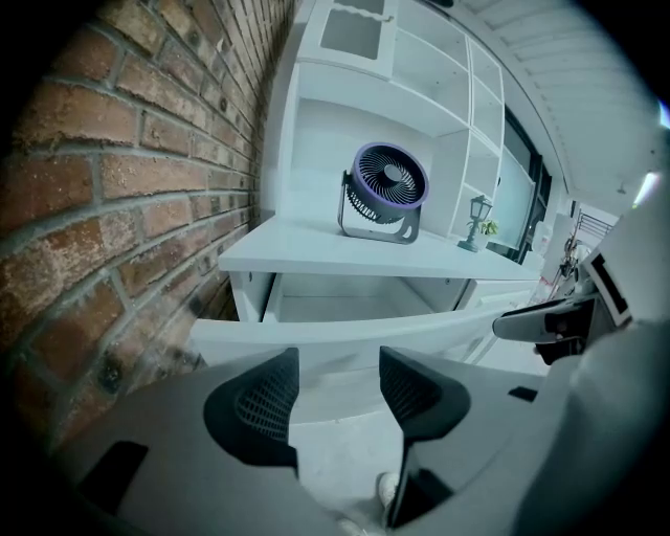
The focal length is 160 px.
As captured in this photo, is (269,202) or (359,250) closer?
(359,250)

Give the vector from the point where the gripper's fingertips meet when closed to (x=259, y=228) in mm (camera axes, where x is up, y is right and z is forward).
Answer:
(128, -153, 163)

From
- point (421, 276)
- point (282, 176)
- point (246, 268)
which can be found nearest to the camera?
point (246, 268)

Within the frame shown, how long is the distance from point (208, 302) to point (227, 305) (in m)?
0.106

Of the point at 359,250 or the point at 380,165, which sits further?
the point at 380,165

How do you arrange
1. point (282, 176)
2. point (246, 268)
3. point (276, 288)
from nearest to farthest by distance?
1. point (246, 268)
2. point (276, 288)
3. point (282, 176)

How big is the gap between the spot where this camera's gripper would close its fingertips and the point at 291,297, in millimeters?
346

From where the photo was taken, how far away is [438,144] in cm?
59.8

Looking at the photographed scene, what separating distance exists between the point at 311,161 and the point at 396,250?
2.145 ft

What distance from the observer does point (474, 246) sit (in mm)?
428

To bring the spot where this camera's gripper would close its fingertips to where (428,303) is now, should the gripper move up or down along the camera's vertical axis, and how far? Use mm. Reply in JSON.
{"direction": "down", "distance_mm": 28}

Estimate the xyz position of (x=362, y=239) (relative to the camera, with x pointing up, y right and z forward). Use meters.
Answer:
(0.056, 0.048, 0.292)

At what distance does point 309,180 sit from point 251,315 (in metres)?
0.683

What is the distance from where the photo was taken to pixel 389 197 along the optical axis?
264 millimetres

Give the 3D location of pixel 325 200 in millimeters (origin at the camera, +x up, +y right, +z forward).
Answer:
(330, -58, 726)

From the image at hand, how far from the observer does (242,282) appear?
7.07 inches

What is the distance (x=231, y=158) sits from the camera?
0.335 m

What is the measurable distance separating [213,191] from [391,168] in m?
0.379

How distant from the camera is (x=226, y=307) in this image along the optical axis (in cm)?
38.9

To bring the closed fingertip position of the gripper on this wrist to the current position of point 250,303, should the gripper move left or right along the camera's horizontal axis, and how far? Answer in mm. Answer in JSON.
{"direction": "left", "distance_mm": 132}

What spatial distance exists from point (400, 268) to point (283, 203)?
16.28 inches

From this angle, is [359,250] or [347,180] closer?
[359,250]

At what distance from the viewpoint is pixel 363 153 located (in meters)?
0.252

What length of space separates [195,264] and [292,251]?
23.3cm

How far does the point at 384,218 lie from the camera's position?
0.287 metres

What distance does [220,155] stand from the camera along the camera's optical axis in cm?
27.6

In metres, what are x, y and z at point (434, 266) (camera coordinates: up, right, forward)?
(0.003, 0.143, 0.210)
